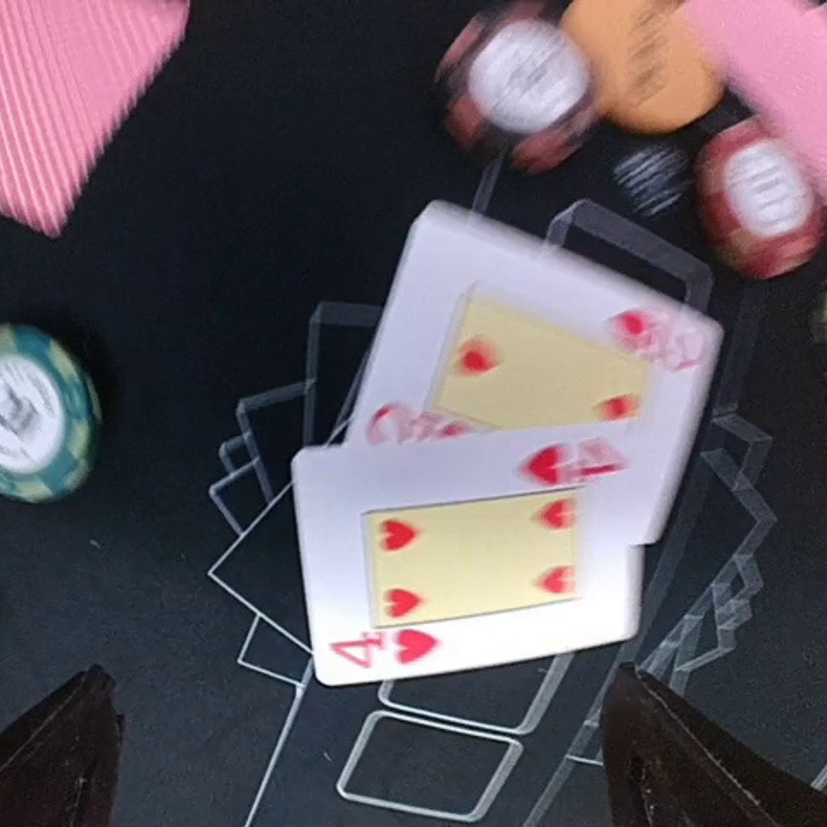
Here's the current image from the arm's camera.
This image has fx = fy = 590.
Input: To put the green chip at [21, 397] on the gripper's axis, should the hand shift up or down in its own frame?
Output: Up
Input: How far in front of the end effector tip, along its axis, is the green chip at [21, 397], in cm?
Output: About 5 centimeters
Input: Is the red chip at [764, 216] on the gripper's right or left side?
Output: Right
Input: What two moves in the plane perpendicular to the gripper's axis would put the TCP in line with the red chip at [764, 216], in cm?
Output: Right 11 centimeters, then up 8 centimeters
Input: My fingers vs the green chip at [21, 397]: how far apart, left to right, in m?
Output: Left 0.08 meters
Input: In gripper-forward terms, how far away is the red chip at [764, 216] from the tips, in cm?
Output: About 8 centimeters
